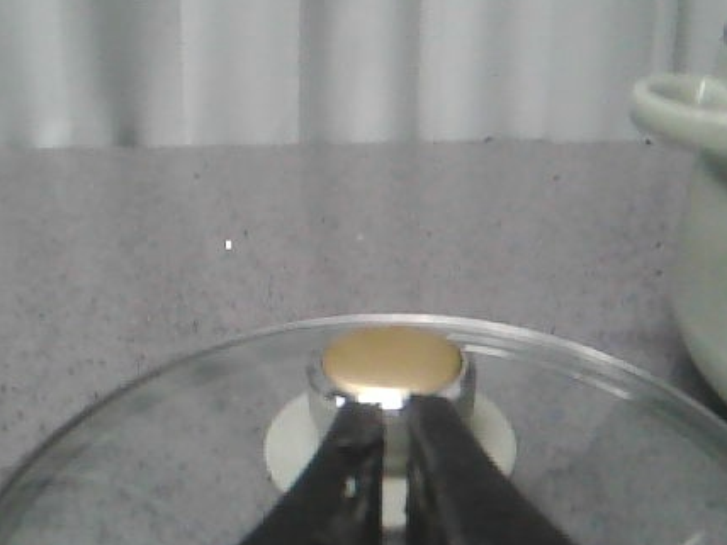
| farther item, pixel (75, 513) vs pixel (129, 80) | pixel (129, 80) |
| 3D distance between pixel (459, 279) and pixel (223, 170) (cm) | 24.2 |
| Euclidean pixel (75, 513)–pixel (313, 104) (cm) | 43.8 |
| farther item, pixel (313, 104) vs pixel (34, 445) | pixel (313, 104) |
| depth of pixel (253, 116) (cm) | 65.2 |
